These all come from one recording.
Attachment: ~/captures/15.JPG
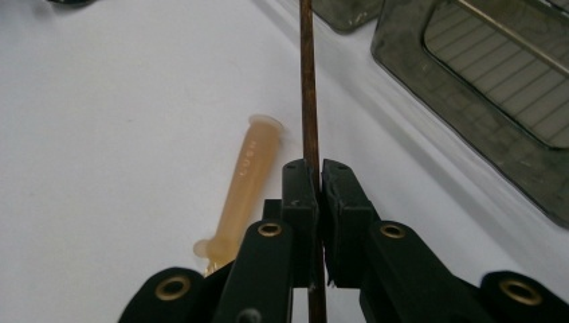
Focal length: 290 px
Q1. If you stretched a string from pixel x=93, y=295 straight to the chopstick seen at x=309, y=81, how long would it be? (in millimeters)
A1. 144 millimetres.

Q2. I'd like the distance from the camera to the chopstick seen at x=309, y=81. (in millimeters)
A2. 98 millimetres.

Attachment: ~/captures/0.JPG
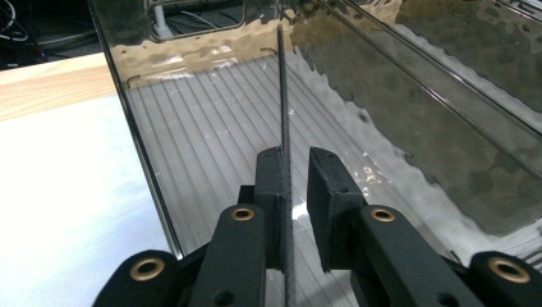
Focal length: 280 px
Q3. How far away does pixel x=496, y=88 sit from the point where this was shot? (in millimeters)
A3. 287 millimetres.

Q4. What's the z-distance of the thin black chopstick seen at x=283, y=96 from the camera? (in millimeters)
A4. 250 millimetres.

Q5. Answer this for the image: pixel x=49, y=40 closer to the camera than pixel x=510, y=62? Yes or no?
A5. No.

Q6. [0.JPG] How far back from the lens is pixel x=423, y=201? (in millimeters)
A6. 191 millimetres.

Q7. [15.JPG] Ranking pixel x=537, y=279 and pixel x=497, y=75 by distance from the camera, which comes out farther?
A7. Pixel x=497, y=75.

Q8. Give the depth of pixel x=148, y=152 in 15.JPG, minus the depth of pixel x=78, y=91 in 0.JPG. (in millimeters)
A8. -66 millimetres.

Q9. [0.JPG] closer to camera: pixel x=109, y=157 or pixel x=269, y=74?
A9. Pixel x=109, y=157.

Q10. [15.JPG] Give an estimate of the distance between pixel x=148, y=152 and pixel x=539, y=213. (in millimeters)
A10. 213 millimetres.

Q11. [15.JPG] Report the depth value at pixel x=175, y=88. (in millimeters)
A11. 197 millimetres.

